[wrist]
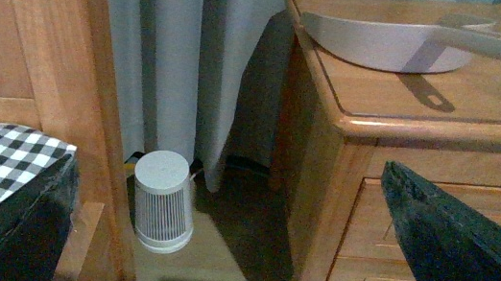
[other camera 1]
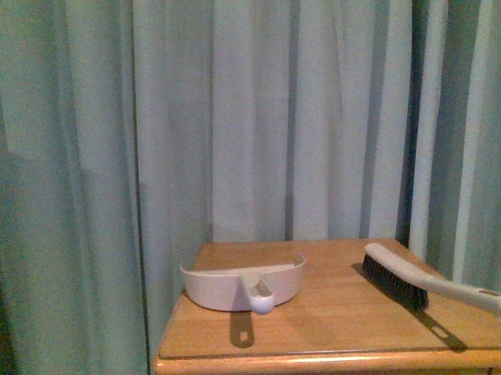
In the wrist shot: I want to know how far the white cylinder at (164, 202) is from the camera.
~0.76m

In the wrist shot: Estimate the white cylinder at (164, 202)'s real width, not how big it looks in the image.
~0.12m

